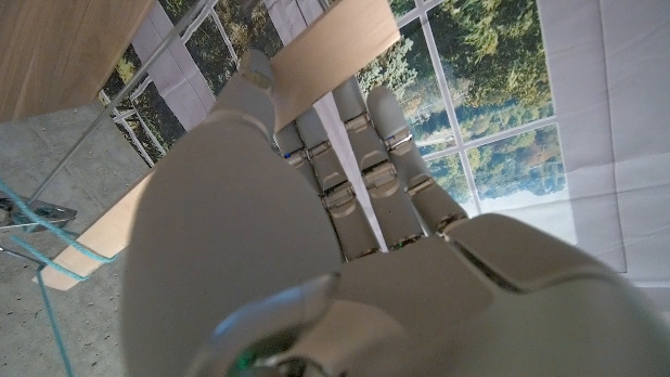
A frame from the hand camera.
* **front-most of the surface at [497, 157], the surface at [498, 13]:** surface at [498, 13]
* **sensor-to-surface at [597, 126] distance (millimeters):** 331
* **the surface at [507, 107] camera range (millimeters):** 359
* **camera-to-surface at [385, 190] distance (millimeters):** 112
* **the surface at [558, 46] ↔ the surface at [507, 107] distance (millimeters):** 78
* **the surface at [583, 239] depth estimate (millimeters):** 396
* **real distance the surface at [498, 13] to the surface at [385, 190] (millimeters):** 346
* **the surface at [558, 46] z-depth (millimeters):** 312
